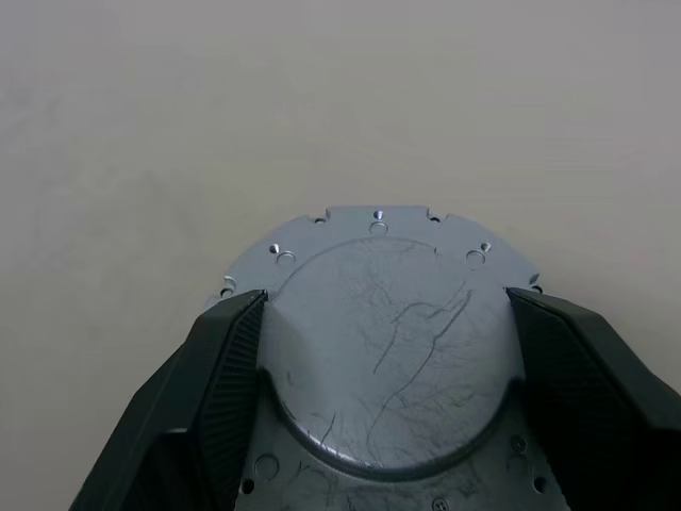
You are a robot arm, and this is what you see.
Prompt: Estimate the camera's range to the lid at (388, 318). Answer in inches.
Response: About 3.6 in.

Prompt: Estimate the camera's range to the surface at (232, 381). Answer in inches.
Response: About 2.8 in.

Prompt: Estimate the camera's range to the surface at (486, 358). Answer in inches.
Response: About 3.4 in.

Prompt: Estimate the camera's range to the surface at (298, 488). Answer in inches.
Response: About 3.0 in.

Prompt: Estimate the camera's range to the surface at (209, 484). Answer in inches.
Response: About 2.4 in.

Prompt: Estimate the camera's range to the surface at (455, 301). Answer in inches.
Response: About 3.7 in.

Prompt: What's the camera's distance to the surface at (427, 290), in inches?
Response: Around 3.8 in.

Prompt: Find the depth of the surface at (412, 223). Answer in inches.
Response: I'd estimate 4.3 in.

